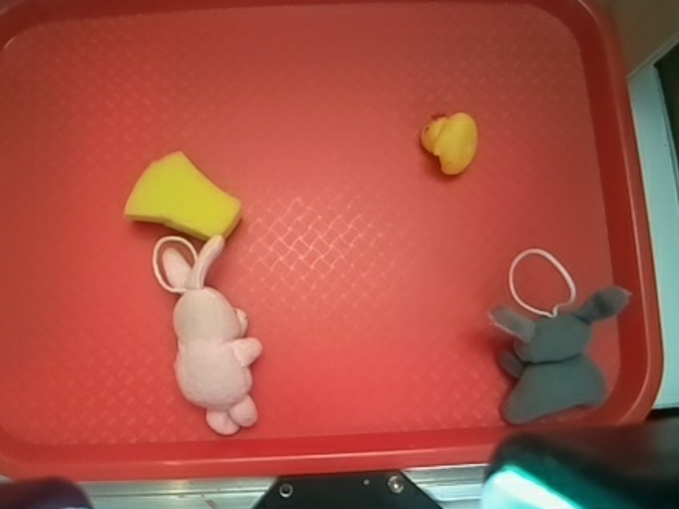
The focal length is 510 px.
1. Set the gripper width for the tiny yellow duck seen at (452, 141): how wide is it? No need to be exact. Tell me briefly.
29 mm wide.
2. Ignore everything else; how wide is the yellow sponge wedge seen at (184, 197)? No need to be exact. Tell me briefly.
Around 37 mm across.
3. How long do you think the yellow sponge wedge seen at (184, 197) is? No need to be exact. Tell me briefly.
close to 59 mm
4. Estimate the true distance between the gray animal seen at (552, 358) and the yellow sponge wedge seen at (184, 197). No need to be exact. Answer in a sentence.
I get 214 mm.
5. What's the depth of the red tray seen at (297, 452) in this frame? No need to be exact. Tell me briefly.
Close to 280 mm.
